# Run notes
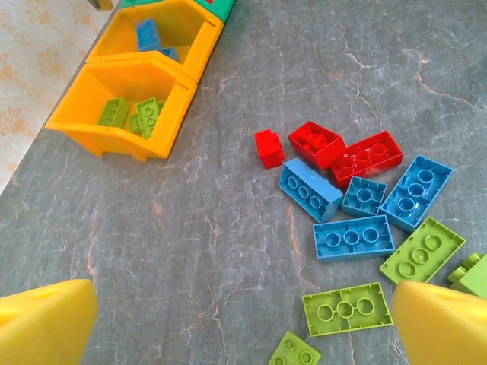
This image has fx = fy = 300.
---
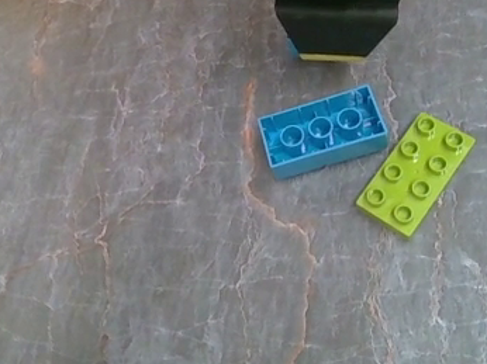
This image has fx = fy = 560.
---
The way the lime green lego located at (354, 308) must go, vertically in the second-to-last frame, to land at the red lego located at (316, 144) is up.
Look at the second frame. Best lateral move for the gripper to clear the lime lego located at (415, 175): left.
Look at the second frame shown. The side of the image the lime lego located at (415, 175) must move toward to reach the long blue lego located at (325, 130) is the left.
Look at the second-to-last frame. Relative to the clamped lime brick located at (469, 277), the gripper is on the left.
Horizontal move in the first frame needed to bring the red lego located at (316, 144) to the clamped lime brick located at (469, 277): right.
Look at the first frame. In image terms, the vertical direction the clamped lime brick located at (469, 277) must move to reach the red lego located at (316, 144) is up.
